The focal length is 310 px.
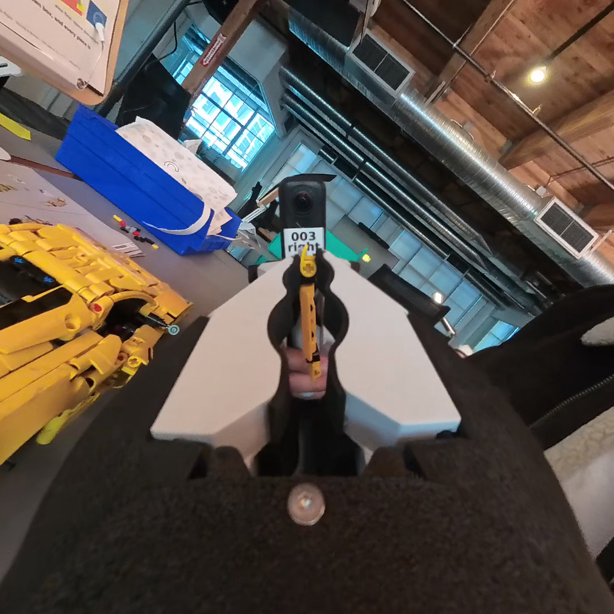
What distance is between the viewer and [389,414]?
0.068 m

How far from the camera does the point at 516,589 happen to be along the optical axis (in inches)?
1.72

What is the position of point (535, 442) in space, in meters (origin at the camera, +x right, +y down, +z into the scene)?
(0.045, 0.026, 0.064)

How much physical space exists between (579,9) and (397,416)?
11.851 ft

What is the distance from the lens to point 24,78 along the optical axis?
128.06 inches

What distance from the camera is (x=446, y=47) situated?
10.192ft

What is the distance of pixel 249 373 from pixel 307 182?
0.245 metres

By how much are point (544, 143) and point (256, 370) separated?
4.089 m

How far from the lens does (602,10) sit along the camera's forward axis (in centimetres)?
203.1

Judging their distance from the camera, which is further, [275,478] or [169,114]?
[169,114]

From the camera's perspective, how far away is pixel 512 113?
3.313 metres

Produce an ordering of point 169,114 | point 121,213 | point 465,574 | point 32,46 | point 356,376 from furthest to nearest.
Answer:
point 169,114 → point 121,213 → point 32,46 → point 356,376 → point 465,574

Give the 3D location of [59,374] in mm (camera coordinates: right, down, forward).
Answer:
(-112, 30, 147)

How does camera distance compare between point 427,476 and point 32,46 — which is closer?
point 427,476

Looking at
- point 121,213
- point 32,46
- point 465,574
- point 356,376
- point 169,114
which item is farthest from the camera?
point 169,114

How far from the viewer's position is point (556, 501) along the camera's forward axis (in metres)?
0.055

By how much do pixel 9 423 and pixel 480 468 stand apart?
154mm

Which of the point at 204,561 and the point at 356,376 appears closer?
the point at 204,561

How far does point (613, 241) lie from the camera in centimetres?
369.8

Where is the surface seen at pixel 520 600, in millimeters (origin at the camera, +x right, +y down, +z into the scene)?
(28, 38, 43)

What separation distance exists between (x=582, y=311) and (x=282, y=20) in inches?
224.04

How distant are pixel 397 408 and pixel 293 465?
9.85 inches

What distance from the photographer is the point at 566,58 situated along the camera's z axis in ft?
8.106
